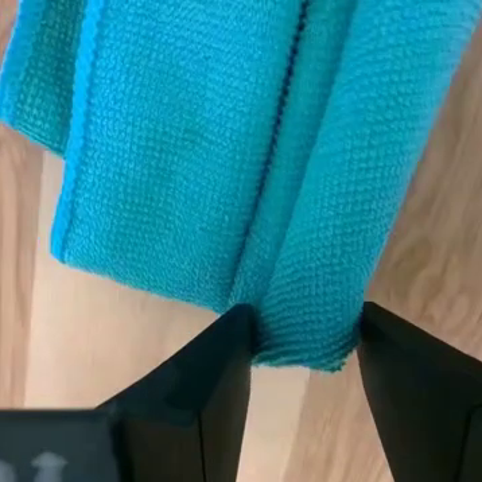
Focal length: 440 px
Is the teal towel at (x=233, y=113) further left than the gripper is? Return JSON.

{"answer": true}

